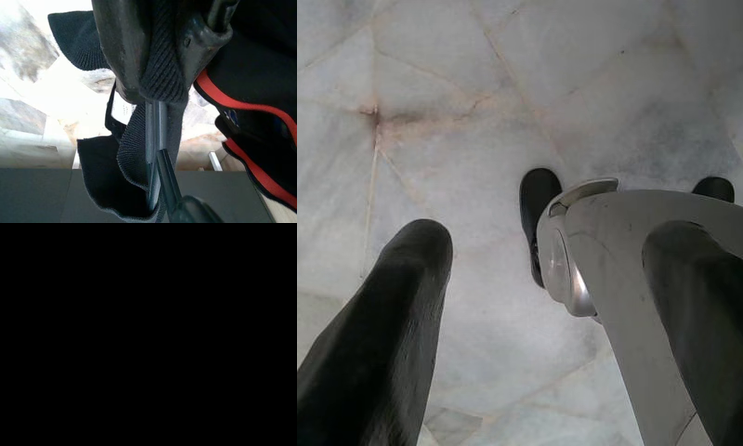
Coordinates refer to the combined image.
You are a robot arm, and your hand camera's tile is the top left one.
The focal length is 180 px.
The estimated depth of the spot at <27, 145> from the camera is 120 cm.
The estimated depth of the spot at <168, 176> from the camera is 9 cm.
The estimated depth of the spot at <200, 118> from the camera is 118 cm.
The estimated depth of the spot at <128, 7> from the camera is 7 cm.
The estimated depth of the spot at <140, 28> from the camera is 7 cm.
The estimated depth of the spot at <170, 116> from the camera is 9 cm.
